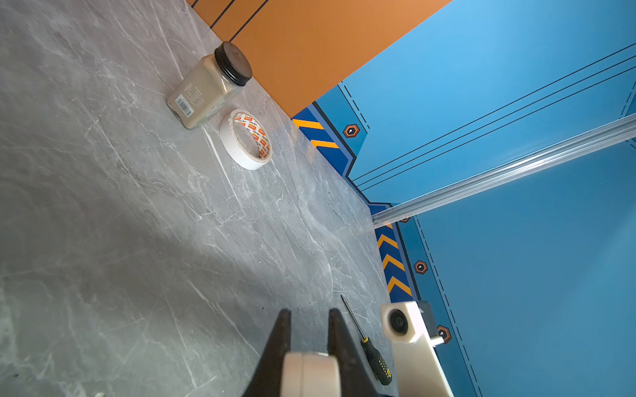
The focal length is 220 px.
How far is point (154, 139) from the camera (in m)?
0.250
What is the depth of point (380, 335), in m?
0.559
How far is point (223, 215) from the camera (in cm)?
29.0
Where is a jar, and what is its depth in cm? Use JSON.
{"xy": [219, 76], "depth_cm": 24.5}
